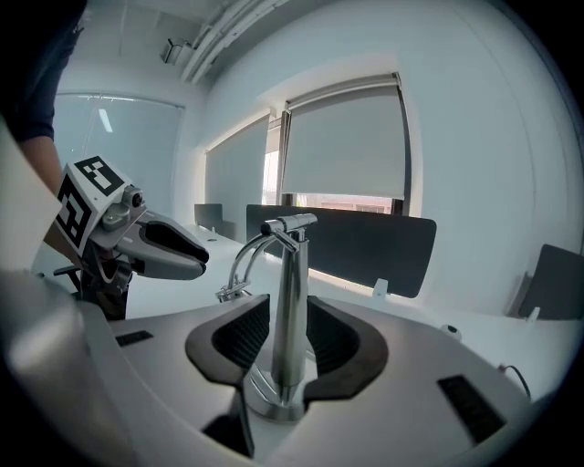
Query: Is the surface at (350, 297) or the upright post at (290, 293) the nearer one?
Result: In the depth comparison of the surface at (350, 297) and the upright post at (290, 293), the closer one is the upright post at (290, 293).
Query: Depth of the surface at (187, 145) from the viewer?
Result: Relative to the camera, the surface at (187, 145) sits at a depth of 139.9 cm.
Query: So how far away from us is the surface at (383, 239) in this picture?
Result: From where the picture was taken, the surface at (383, 239) is about 35.6 cm away.
Query: Report the point-to-point distance between the surface at (350, 297) and the upright post at (290, 293).
Result: The upright post at (290, 293) lies at a distance from the surface at (350, 297) of about 35.6 cm.
Query: Which one's nearer, the surface at (199, 188) or the surface at (207, 285)?
Result: In the comparison between the surface at (199, 188) and the surface at (207, 285), the closer to the camera is the surface at (207, 285).
Query: I'd like to know which is nearer the camera: the surface at (340, 124) or the surface at (213, 186).
Result: Comparing the surface at (340, 124) with the surface at (213, 186), the nearer to the camera is the surface at (340, 124).
Query: What's the distance between the surface at (213, 186) and the surface at (187, 145)?
Result: From the surface at (213, 186) to the surface at (187, 145) it is 78.0 cm.
